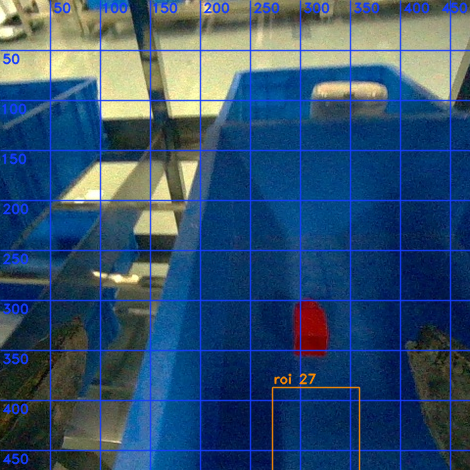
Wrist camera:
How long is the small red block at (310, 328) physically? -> roughly 2 inches
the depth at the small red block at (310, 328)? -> roughly 16 inches
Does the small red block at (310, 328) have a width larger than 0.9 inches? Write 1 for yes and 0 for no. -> 1
